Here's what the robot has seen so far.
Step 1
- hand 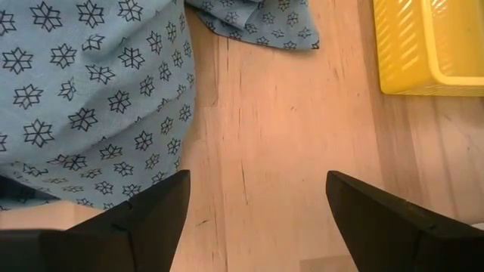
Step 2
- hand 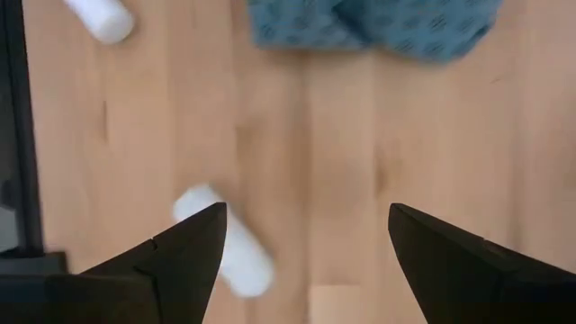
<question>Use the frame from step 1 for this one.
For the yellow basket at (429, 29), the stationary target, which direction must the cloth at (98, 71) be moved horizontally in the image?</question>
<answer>right</answer>
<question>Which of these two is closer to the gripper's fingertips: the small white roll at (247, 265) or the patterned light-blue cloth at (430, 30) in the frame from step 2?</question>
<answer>the small white roll</answer>
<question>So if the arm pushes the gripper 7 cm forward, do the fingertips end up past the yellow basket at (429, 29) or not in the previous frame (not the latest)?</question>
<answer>yes</answer>
